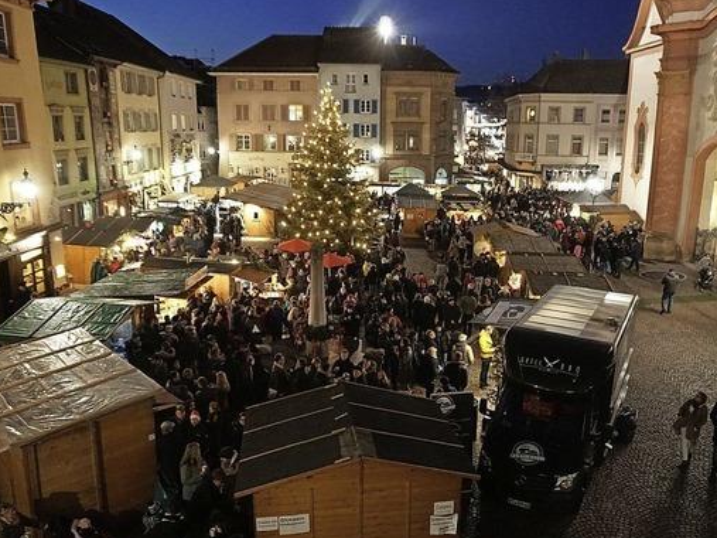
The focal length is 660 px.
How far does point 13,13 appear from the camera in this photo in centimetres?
2079

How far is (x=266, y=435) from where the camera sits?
903cm

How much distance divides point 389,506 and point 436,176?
158 ft

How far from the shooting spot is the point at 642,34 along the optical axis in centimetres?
3286

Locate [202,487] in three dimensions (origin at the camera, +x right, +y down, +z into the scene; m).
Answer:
(-2.15, 3.03, 9.24)

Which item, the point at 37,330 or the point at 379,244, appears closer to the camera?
the point at 37,330

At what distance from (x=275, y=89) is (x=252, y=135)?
4.02 meters

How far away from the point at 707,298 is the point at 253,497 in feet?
68.2

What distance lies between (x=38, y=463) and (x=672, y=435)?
1134 cm

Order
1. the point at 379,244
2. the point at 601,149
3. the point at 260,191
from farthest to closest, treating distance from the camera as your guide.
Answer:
the point at 601,149
the point at 260,191
the point at 379,244

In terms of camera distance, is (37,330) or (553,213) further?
(553,213)

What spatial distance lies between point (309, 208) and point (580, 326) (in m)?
12.8

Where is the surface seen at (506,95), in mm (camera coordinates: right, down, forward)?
(15721, -18330, 69664)

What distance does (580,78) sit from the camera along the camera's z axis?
55244 millimetres

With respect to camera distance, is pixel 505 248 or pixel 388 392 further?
pixel 505 248

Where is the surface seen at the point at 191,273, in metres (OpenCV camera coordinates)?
(-4.76, 0.14, 19.06)

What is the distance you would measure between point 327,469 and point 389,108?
47593 mm

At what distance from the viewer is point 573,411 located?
10.6 m

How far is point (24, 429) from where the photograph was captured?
9330 mm

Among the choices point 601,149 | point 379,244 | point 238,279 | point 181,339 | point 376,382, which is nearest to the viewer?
point 376,382

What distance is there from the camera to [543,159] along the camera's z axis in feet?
185

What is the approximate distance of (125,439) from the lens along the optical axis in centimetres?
1027

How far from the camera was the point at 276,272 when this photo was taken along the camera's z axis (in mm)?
23445
